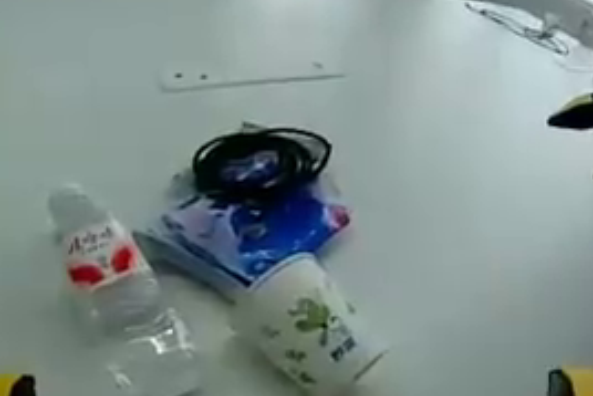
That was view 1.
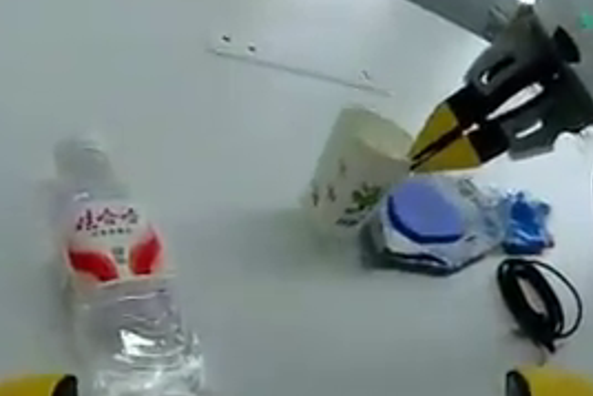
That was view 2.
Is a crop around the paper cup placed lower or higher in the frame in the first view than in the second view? Lower.
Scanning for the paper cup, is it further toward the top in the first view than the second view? No.
